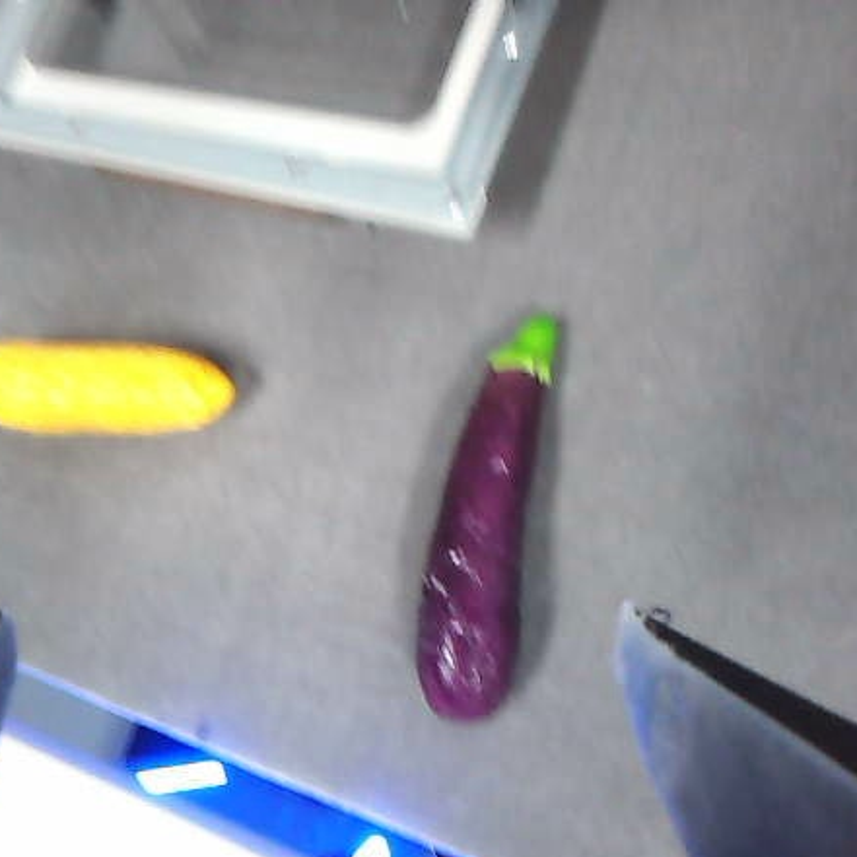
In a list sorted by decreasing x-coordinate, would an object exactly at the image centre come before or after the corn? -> before
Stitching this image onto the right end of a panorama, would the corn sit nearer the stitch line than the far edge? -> yes
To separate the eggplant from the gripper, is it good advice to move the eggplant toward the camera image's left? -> no
